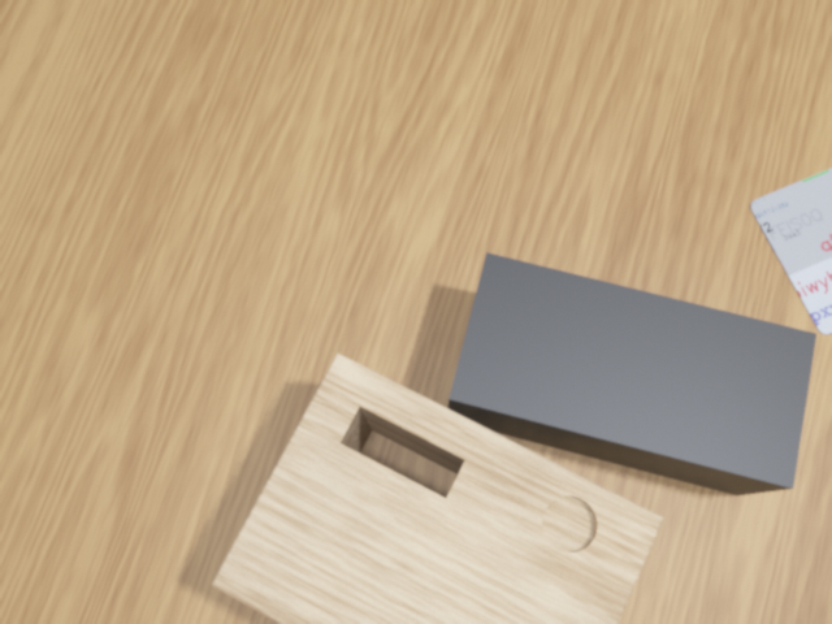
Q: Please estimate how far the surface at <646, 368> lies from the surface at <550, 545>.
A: 6cm
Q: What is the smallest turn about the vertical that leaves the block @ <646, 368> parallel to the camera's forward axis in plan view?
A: 73 degrees
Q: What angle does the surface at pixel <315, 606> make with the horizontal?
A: 0 degrees
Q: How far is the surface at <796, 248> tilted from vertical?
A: 90 degrees
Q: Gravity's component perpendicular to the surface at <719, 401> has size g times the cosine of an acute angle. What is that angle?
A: 0 degrees
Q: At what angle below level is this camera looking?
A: 75 degrees
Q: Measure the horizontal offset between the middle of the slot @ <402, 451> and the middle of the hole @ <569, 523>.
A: 5cm
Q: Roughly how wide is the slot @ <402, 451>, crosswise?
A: 1cm
